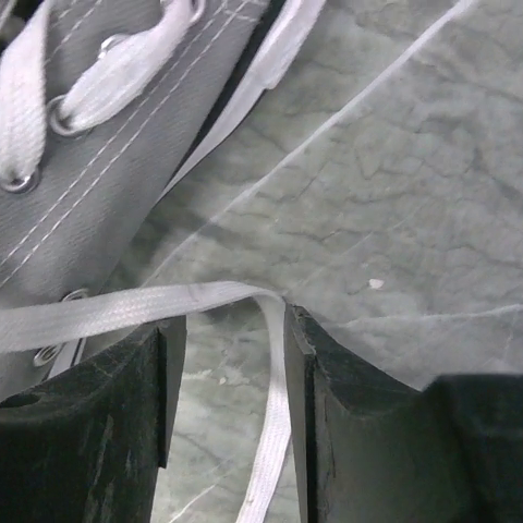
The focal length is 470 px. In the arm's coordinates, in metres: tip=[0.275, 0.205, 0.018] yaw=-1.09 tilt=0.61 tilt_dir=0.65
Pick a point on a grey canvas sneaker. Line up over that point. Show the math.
Grey canvas sneaker: pixel (84, 93)
Where the gripper would land: (238, 305)
Gap right in the image ≈ -0.021 m
Gap up in the image ≈ 0.065 m
Image right, in the arm's axes = (cos(yaw), sin(yaw)) = (cos(-1.09), sin(-1.09)) = (0.462, -0.887)
Image up, in the arm's axes = (-sin(yaw), cos(yaw)) = (0.887, 0.462)
Move = gap right × image right + gap up × image up = -0.021 × (0.462, -0.887) + 0.065 × (0.887, 0.462) = (0.048, 0.049) m
Target = tip + move = (0.275, 0.205) + (0.048, 0.049) = (0.323, 0.254) m
Distance to move = √(0.048² + 0.049²) = 0.069 m
Lined up to begin with (within 0.02 m)? 0.069 ≥ 0.02, so no
